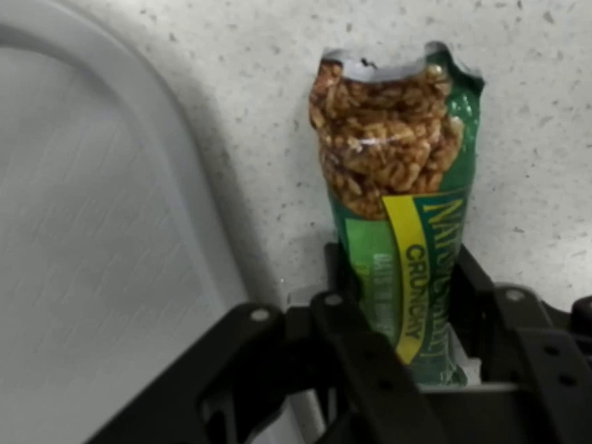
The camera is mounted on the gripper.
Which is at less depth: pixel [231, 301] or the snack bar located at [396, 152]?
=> snack bar located at [396, 152]
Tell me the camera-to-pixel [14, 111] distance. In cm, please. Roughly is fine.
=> 15
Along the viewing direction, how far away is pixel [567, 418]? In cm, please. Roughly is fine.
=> 8
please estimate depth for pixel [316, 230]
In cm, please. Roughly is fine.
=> 17
